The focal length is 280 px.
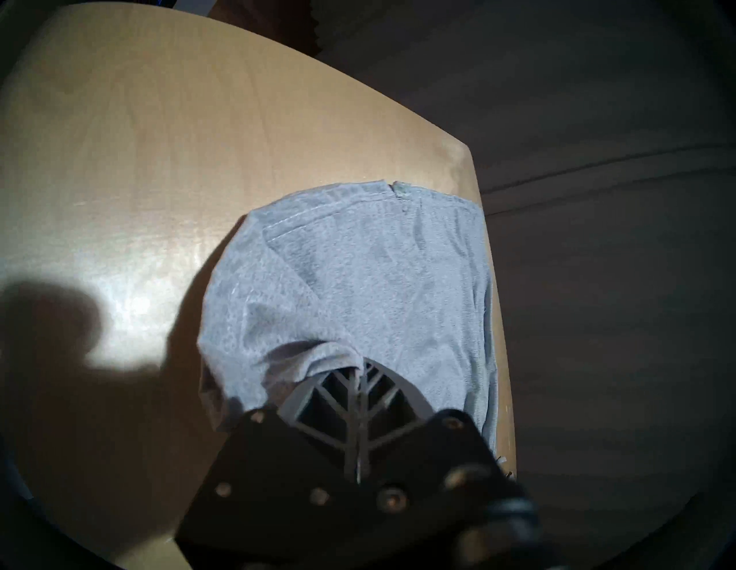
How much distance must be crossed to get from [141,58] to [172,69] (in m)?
0.018

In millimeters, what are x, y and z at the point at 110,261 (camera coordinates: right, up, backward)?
(-102, 9, -99)

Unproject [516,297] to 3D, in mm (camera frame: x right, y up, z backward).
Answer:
(552, -51, -970)

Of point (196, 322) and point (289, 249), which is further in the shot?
point (289, 249)

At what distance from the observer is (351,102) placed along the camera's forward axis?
0.765ft

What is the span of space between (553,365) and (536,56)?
1.060m

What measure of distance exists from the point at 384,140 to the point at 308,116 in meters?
0.100

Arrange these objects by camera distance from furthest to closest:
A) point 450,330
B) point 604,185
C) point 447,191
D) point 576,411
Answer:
point 576,411
point 604,185
point 447,191
point 450,330

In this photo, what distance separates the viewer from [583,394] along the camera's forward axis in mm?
862

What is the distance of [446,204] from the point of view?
0.356m

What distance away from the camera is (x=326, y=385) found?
0.357ft

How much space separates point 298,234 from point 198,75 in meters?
0.106

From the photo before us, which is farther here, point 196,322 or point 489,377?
point 489,377

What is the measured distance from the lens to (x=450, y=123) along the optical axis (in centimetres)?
98.3

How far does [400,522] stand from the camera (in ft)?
0.151

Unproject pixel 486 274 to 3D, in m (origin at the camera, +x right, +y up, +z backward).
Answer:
(0.203, 0.015, -0.450)

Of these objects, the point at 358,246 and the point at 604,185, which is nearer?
the point at 358,246

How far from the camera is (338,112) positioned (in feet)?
0.717

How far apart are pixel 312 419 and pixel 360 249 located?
0.138m

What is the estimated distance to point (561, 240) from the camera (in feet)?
2.782

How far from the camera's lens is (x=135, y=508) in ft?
0.289

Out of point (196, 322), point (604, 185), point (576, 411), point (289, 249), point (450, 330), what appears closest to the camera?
point (196, 322)

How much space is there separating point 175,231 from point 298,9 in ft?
6.089
